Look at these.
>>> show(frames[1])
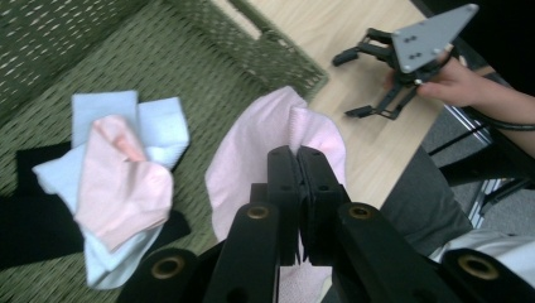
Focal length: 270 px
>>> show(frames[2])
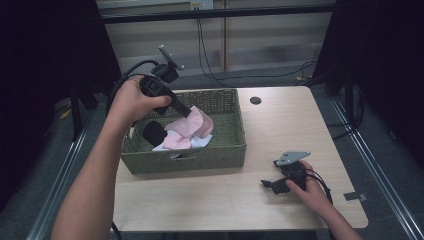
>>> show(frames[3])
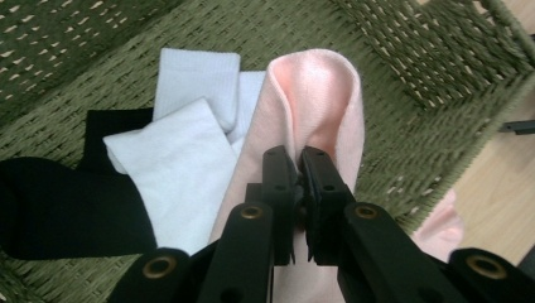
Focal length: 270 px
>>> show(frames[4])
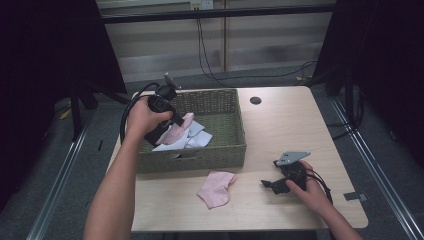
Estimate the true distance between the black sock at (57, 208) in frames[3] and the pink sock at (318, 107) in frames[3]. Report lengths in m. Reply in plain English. Taking depth into account, the black sock at (57, 208) in frames[3] and the pink sock at (318, 107) in frames[3] are 0.215 m apart.
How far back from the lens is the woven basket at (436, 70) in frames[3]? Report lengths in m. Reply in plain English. Measured from the camera, the woven basket at (436, 70) in frames[3] is 0.247 m away.
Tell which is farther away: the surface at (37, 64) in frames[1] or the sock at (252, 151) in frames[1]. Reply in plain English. Out of the surface at (37, 64) in frames[1] and the sock at (252, 151) in frames[1], the one further from the camera is the surface at (37, 64) in frames[1].
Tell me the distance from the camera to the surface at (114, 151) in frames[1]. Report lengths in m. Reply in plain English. Seen from the camera, the surface at (114, 151) in frames[1] lies at a depth of 0.278 m.
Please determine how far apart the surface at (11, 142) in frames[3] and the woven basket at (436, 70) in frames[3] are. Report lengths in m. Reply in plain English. distance from the surface at (11, 142) in frames[3] to the woven basket at (436, 70) in frames[3] is roughly 0.368 m
